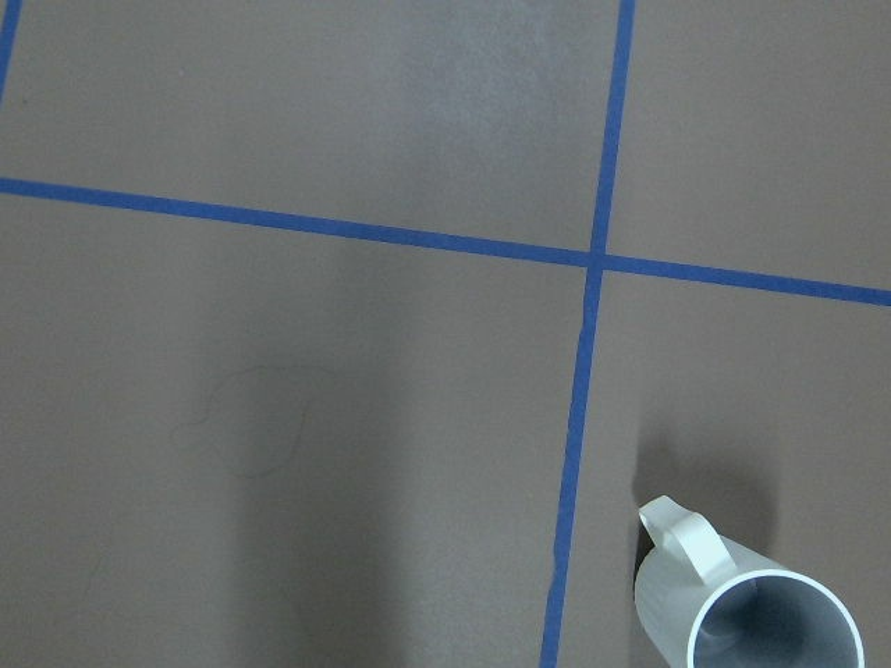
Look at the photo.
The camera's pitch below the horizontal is 86 degrees.
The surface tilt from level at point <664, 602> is 89 degrees.
